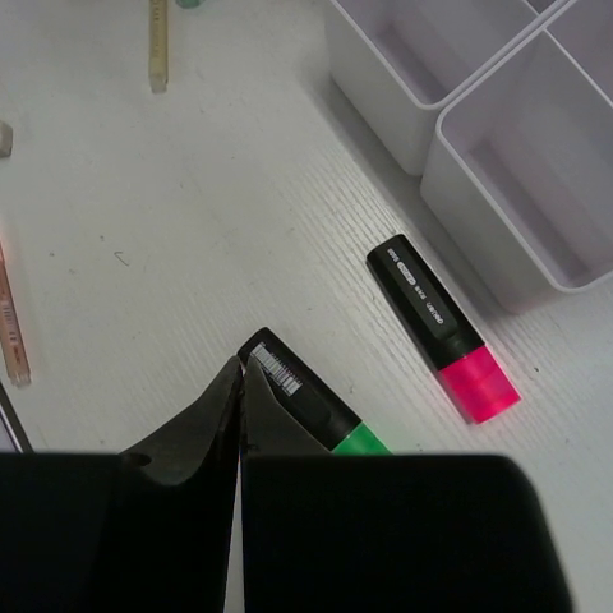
> Give the depth of the green-capped highlighter at (309, 401) relative to the camera.
26.1cm.
> Could a parallel gripper set to 5cm close around the pink-capped highlighter at (480, 388)?
Yes.
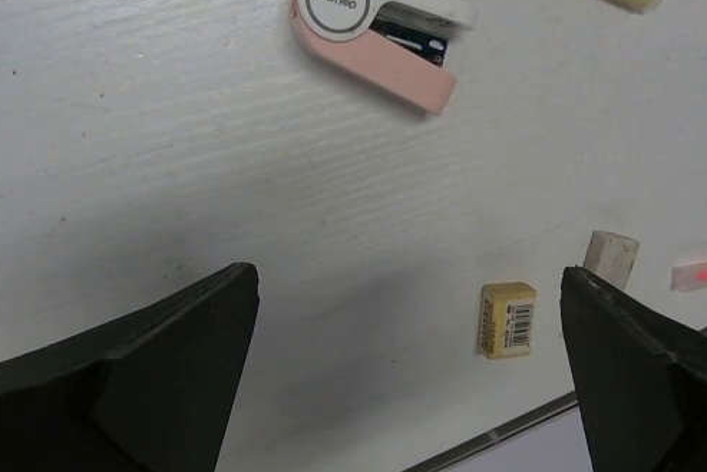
> Give the depth of the beige eraser at (509, 303) relative to the camera.
25.2cm.
